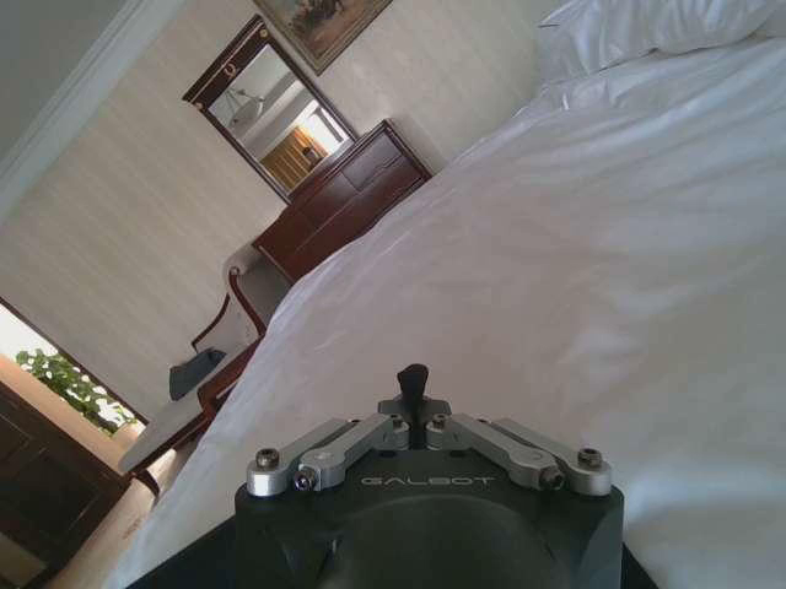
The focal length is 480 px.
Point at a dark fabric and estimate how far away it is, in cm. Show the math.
Location: (187, 374)
Edge pixels: (169, 388), (218, 350)
Size in the image = sqrt((218 - 169)^2 + (388 - 350)^2) = 62 px
Actual size ≈ 45.1 cm
Depth = focal length * actual size / size in the image = 480 * 45.1 / 62 = 349.2 cm
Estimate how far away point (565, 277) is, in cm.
41.4
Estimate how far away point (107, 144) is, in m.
3.37
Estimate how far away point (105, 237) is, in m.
3.62
